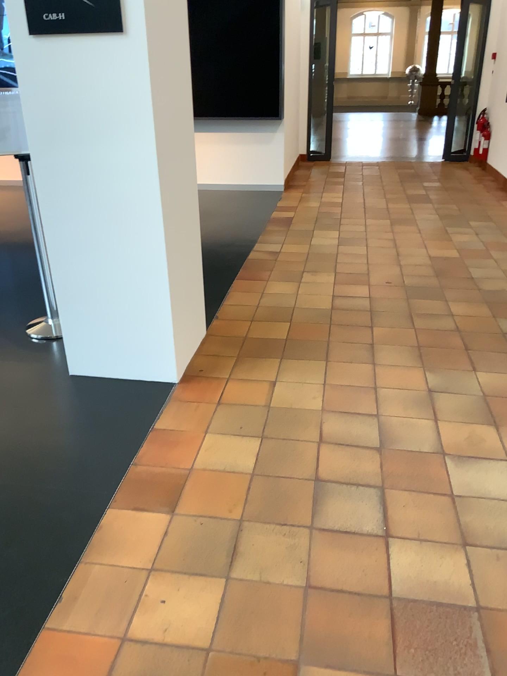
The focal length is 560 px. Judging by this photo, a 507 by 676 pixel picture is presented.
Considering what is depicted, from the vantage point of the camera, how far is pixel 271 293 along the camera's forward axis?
13.1 ft

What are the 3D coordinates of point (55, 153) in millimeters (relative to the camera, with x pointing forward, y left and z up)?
(2457, 861, 776)

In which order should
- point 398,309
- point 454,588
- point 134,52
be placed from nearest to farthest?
point 454,588 → point 134,52 → point 398,309

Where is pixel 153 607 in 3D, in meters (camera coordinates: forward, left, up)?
(1.67, 0.30, -0.82)

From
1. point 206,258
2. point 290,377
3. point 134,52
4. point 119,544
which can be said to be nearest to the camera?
point 119,544

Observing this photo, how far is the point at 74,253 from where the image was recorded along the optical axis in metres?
2.65

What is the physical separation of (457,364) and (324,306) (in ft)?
3.38

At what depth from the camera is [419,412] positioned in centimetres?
261

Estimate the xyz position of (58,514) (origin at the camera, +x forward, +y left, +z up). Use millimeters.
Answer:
(2033, 703, -667)

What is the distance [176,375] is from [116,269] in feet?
2.12

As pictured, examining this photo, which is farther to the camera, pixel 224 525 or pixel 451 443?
pixel 451 443

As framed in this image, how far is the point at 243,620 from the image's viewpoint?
5.34ft

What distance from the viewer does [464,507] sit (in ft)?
6.70

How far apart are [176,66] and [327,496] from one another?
2026 millimetres

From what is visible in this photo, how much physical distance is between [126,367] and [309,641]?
168 centimetres

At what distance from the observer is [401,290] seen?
13.2 ft

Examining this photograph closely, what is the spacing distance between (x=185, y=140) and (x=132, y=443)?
4.93 ft

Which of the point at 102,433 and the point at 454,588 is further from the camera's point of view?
the point at 102,433

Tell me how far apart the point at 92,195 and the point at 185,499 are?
1.38 metres

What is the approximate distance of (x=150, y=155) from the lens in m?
2.41

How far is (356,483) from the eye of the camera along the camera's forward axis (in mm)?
2166

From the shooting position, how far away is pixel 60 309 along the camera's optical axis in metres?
2.80

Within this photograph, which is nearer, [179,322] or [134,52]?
[134,52]
